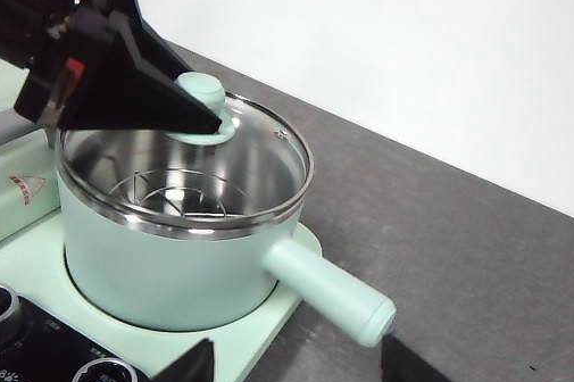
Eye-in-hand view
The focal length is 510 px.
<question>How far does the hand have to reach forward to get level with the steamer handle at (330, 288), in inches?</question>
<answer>6.4 inches.</answer>
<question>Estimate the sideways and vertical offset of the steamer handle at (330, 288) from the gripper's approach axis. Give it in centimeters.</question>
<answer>Right by 1.9 centimeters and down by 6.7 centimeters.</answer>
